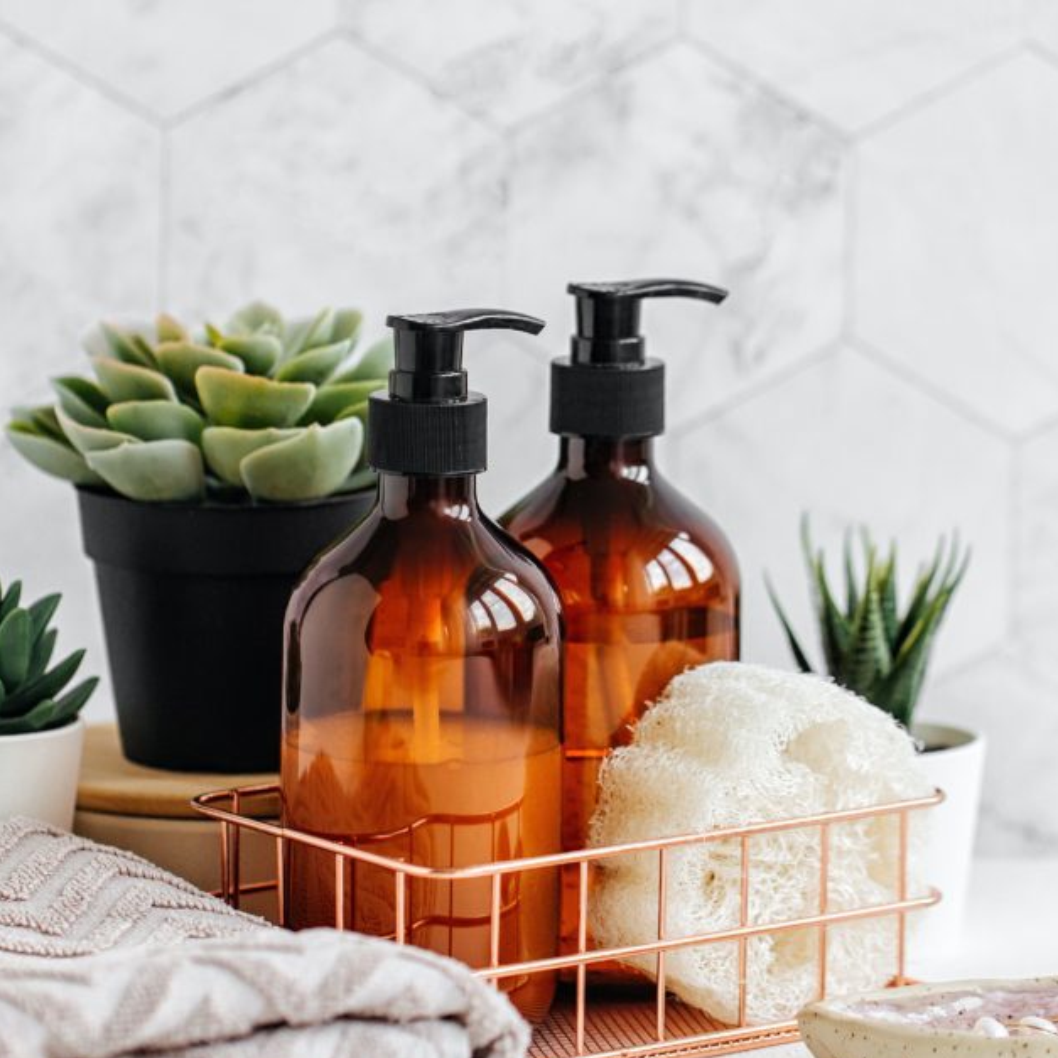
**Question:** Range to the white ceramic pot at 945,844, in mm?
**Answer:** 1042 mm

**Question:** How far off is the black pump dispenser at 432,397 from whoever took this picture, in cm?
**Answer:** 90.0 cm

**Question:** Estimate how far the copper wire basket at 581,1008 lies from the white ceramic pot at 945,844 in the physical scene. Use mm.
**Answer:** 190 mm

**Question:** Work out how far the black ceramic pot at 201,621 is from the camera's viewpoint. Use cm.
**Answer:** 101.4 cm

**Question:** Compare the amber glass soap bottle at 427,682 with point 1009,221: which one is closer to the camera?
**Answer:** the amber glass soap bottle at 427,682

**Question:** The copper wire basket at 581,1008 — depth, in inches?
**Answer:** 35.8 in

